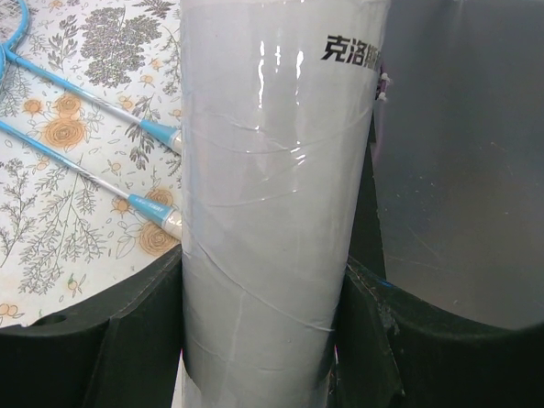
Operator: Compute the depth of the point at (x=529, y=181) in camera coordinates.
a: 45.6 centimetres b: 21.9 centimetres c: 95.3 centimetres
Robot: a
Operator: Let me know the depth of the white shuttlecock tube located at (x=270, y=215).
a: 18.4 centimetres b: 9.0 centimetres
Robot: b
Operator: Where along the depth axis is the table cover located at (x=95, y=41), counting from the camera?
a: 24.6 centimetres b: 47.0 centimetres
Robot: b
Operator: Straight-line distance, the table cover located at (x=95, y=41) to the point at (x=34, y=142)?
a: 4.5 centimetres b: 17.9 centimetres c: 9.0 centimetres
Robot: b
Operator: farther from camera: the point at (x=241, y=77) or the point at (x=7, y=81)?
a: the point at (x=241, y=77) b: the point at (x=7, y=81)
Robot: b
Operator: What's the z-distance of the point at (x=39, y=71) from the camera?
a: 81.7 centimetres b: 42.5 centimetres
Robot: b
Operator: Estimate the real-world distance between the point at (x=39, y=71) and the white shuttlecock tube located at (x=270, y=215).
a: 99.9 centimetres b: 46.7 centimetres c: 21.8 centimetres d: 214.1 centimetres
Robot: b
